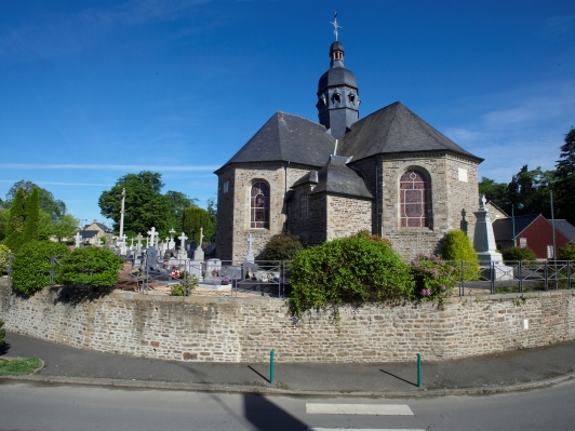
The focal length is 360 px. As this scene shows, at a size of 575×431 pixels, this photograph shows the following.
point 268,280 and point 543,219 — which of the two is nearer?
point 268,280

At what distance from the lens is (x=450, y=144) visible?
61.7 ft

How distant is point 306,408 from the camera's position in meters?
6.63

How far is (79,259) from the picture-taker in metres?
9.12

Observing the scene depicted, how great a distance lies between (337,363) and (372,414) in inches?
96.6

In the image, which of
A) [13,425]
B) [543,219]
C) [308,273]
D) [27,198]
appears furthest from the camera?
[543,219]

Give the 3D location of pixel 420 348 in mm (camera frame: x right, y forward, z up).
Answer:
(3387, 9123, -3374)

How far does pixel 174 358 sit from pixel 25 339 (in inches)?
213

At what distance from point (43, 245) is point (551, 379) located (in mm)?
14239

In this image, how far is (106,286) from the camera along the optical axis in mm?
9476

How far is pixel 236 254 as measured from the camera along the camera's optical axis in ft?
64.6

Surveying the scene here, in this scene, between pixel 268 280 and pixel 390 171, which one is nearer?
pixel 268 280

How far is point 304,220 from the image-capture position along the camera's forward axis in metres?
18.8

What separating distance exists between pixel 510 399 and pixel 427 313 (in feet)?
7.94

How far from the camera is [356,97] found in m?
26.6

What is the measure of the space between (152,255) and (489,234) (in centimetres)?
1544

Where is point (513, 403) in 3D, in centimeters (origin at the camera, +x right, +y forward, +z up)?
(444, 709, -369)

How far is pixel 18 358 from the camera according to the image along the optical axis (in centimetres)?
874

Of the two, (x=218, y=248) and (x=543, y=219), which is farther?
(x=543, y=219)

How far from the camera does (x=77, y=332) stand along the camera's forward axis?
985cm

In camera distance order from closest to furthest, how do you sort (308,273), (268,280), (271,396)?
(271,396) → (308,273) → (268,280)

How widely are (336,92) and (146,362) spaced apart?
22.5 meters

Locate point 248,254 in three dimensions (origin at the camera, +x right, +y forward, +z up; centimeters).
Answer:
(-191, 1717, -187)
